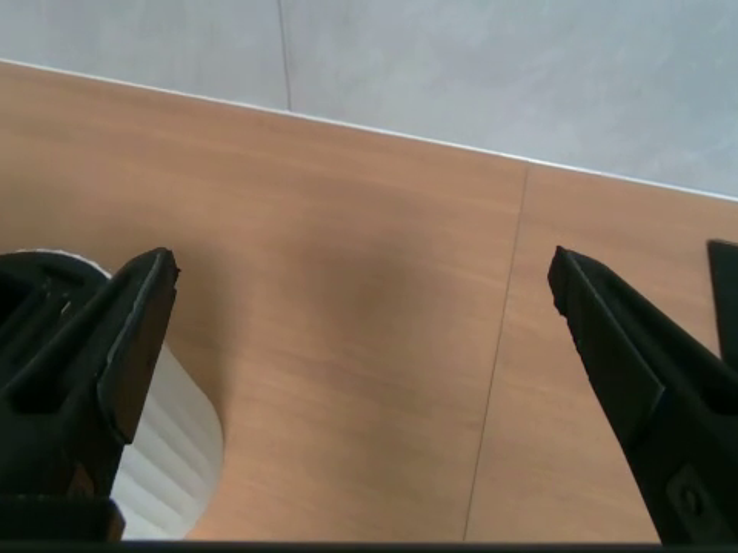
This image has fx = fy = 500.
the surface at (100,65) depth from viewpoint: 28.4 in.
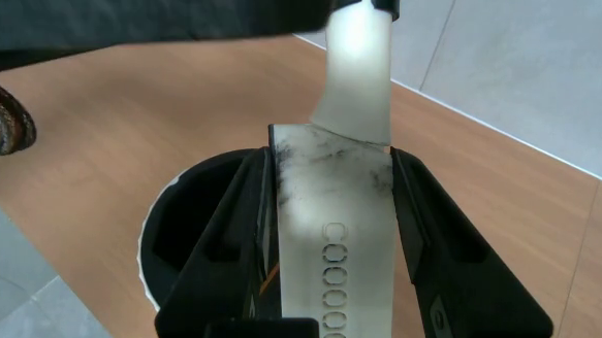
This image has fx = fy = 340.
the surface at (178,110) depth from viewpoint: 23.2 in.
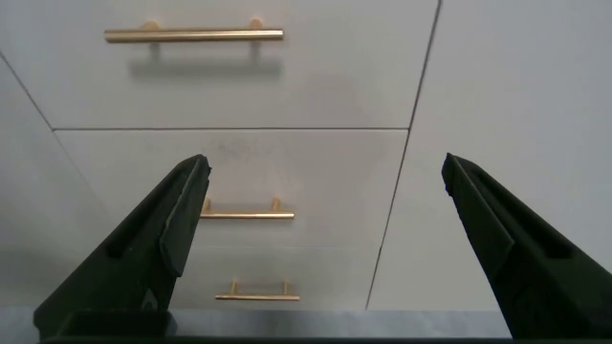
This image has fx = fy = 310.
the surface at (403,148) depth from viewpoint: 15.1 in.
